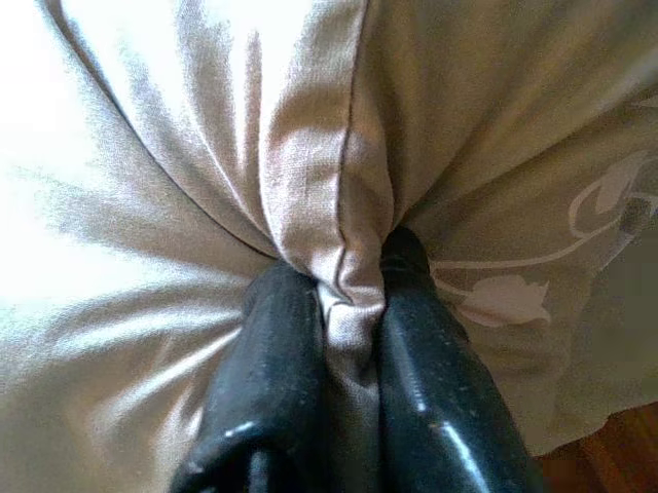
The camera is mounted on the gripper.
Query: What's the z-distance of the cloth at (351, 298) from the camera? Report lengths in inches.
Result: The camera is 2.6 inches from the cloth at (351, 298).
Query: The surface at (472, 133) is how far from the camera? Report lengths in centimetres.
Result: Looks like 8.4 centimetres.
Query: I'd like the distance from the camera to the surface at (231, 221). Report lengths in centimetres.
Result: Roughly 9.0 centimetres.
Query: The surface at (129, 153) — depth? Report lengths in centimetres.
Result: The depth is 9.1 centimetres.
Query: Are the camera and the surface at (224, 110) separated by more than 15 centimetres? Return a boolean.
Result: false
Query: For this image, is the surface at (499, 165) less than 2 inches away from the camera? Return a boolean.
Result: false
